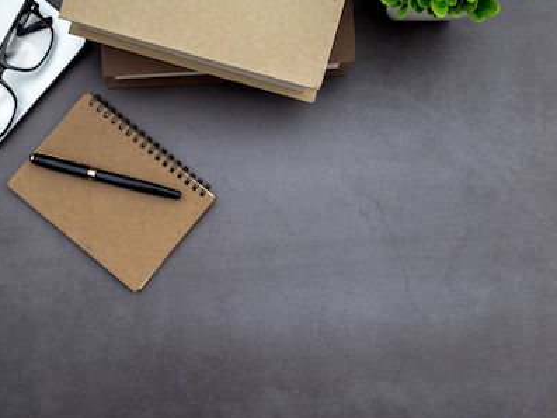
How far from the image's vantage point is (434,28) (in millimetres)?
892

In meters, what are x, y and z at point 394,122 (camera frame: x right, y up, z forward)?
(0.14, 0.11, 0.88)

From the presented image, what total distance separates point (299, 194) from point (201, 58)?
0.68ft

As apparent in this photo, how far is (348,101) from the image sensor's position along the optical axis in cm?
87

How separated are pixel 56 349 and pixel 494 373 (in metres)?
0.54

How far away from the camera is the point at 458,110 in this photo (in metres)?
0.89

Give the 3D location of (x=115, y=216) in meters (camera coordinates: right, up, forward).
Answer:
(-0.20, -0.01, 0.83)

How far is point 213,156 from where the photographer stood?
86 centimetres

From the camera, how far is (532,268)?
2.87 feet

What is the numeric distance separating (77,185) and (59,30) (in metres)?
0.19

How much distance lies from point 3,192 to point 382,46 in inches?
19.7

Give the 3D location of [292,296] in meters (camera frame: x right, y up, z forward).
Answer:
(0.02, -0.11, 0.85)

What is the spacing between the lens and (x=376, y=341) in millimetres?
853

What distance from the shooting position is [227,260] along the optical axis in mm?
848

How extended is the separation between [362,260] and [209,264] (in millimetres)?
188

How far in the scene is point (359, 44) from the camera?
0.88m

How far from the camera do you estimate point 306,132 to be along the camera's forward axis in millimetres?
871

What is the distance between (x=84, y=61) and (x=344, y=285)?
42 cm
